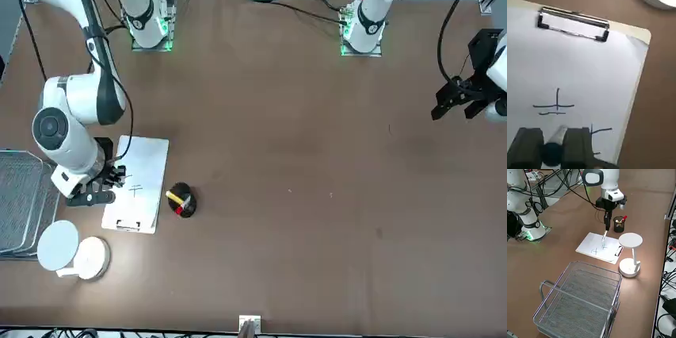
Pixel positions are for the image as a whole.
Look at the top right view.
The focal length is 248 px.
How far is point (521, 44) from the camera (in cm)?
32.3
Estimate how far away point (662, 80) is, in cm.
36.0
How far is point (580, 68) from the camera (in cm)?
33.9
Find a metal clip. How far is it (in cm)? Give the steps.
Location: (572, 24)
Endpoints: (538, 16), (609, 32)
Span in the image = √((609 − 538)² + (32 − 16)²) = 73 px
Actual span ≈ 9.6 cm
Distance from the camera = focal length × actual span / span in the image = 248 × 9.6 / 73 = 32.6 cm
